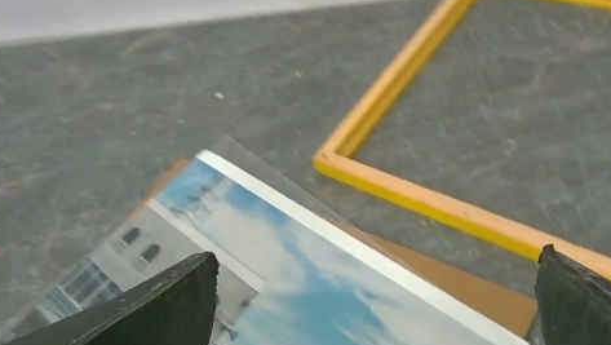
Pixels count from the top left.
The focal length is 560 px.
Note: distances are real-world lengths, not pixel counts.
The point at 441,336 and the point at 548,62 sit about 31.2 centimeters from each other.
Along the camera's viewing axis, the point at 421,23 is 65.0 centimeters out.
A string stretched from the point at 446,153 to the point at 543,80 would measure 12.7 centimeters.
